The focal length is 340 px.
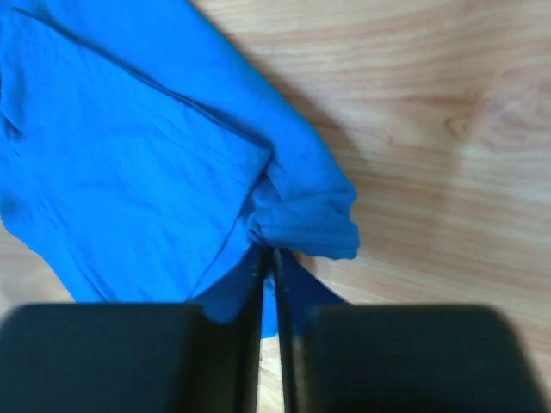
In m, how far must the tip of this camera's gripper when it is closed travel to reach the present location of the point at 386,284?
0.055

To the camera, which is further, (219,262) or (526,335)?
(219,262)

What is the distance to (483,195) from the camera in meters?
0.121

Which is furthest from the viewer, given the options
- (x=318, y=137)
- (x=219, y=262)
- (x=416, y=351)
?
(x=219, y=262)

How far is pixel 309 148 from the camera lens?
0.138m

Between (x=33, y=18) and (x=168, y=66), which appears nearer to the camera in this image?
(x=168, y=66)

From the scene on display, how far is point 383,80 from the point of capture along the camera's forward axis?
123 millimetres

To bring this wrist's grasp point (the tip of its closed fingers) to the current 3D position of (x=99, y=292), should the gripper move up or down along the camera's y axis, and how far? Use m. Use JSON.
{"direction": "down", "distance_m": 0.047}

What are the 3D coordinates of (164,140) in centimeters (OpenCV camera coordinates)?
(-5.6, -3.4, 17.5)

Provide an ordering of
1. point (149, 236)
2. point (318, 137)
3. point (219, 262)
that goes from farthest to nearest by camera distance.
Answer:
point (149, 236), point (219, 262), point (318, 137)

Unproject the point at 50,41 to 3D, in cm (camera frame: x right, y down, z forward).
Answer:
(-12.7, -9.4, 18.9)

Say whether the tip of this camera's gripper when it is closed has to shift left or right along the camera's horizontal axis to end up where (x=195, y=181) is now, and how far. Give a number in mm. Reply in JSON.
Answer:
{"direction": "left", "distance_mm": 38}

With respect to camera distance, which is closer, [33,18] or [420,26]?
[420,26]

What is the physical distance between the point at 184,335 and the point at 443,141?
119 mm

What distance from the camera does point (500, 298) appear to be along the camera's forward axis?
13.0cm

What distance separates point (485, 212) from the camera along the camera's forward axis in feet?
0.401

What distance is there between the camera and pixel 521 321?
130 millimetres

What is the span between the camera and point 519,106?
0.107 metres

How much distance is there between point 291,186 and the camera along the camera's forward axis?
0.146 metres

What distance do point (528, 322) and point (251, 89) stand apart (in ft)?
0.477

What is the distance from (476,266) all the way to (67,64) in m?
0.233

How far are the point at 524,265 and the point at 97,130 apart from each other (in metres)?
0.221

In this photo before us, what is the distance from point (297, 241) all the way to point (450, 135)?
2.78 inches

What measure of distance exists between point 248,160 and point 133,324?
0.403ft

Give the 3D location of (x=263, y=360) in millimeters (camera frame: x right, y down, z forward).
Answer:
(-5, 96, 205)

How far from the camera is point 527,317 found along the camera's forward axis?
0.128 metres

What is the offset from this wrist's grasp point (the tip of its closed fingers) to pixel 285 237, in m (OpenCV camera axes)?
(0.007, -0.006, -0.006)
